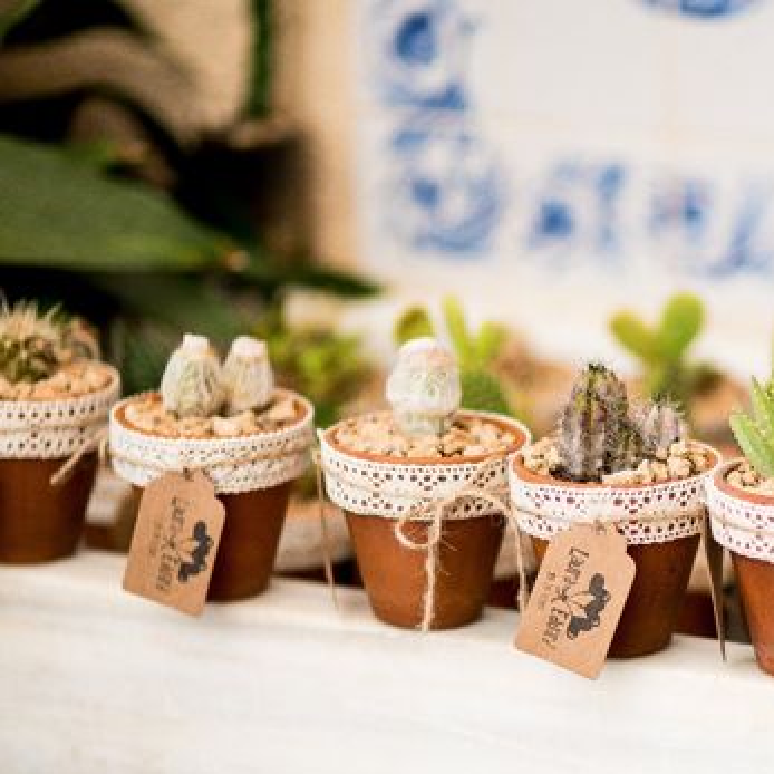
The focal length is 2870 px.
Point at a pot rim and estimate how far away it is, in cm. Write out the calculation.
Position in the image: (436, 460)
Edge pixels: (326, 447), (529, 438)
Span in pixels = sqrt((529 - 326)^2 + (447 - 438)^2) = 203 px
True span: about 6.6 cm
Depth = focal length * true span / span in pixels = 2870 * 6.6 / 203 = 93.3 cm
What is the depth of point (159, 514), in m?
0.930
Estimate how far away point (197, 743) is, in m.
0.964
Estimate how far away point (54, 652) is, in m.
0.976
